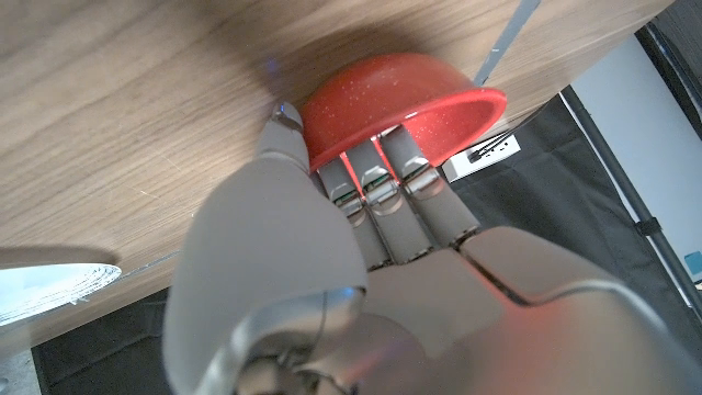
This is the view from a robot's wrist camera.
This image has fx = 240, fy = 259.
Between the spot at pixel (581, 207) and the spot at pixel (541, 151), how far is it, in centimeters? 13.3 cm.
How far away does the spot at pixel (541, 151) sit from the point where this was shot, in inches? 20.8 in.
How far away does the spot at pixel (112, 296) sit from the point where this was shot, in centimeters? 48.0 cm.
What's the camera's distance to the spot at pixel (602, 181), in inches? 19.6 in.
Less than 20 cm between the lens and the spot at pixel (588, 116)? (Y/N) N.
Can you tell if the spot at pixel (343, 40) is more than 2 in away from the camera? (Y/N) Y.
